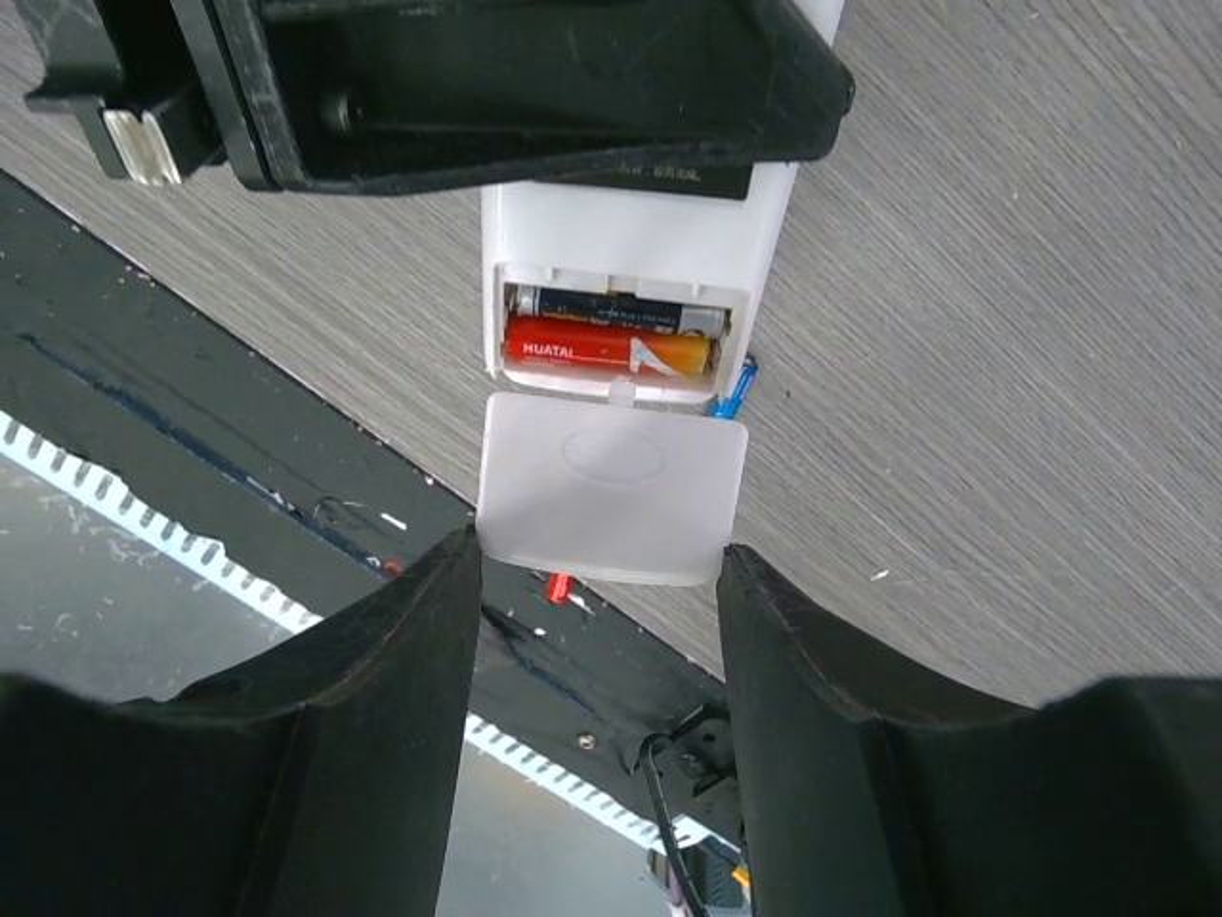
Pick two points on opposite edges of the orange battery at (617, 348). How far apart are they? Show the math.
Physical span ≈ 4.2 cm
Endpoints: (506, 337), (709, 358)
Apparent span = √((709 − 506)² + (358 − 337)²) = 204 px
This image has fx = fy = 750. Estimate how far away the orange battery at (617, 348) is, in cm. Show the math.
Distance from the camera = focal length × physical span / apparent span = 750 × 4.2 / 204 = 15.4 cm
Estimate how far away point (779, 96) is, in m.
0.105
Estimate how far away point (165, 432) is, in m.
0.327
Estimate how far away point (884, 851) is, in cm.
6.1
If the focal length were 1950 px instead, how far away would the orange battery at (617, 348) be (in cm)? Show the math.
Distance from the camera = focal length × physical span / apparent span = 1950 × 4.2 / 204 = 40.1 cm
